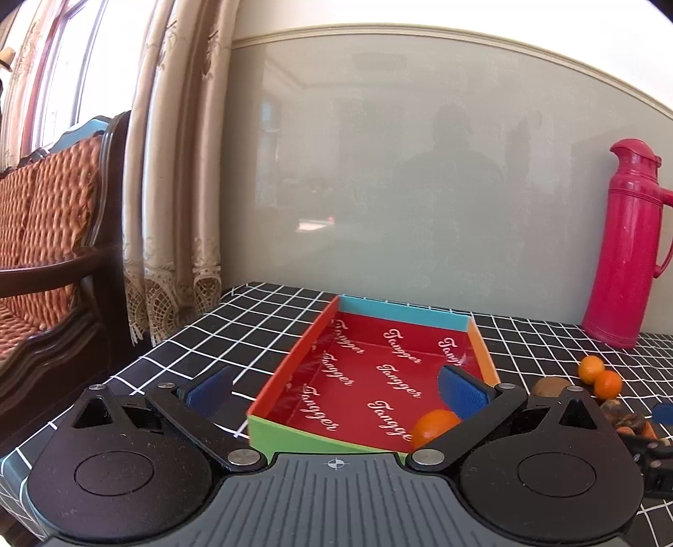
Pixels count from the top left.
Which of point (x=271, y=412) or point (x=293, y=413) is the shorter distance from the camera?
point (x=271, y=412)
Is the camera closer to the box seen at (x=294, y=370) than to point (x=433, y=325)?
yep
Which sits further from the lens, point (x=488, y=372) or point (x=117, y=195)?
point (x=117, y=195)
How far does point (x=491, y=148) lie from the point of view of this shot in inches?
18.7 inches
